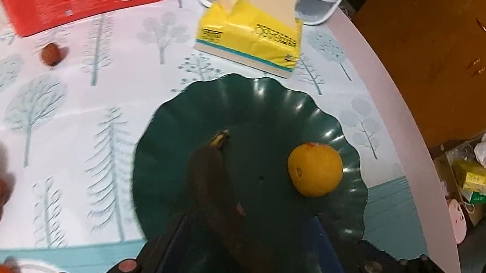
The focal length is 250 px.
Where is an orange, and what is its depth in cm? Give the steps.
Position in the image: (314, 164)
Edge pixels: (288, 169), (342, 169)
Size in the image = 342 - 288 = 54 px
Physical size: about 5.4 cm
Depth = focal length * physical size / size in the image = 250 * 5.4 / 54 = 25.0 cm
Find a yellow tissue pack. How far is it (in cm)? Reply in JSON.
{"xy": [241, 29], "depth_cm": 27.1}
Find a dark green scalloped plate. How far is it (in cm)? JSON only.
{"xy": [267, 119], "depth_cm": 27.8}
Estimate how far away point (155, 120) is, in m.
0.220
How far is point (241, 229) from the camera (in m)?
0.193
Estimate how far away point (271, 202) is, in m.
0.240
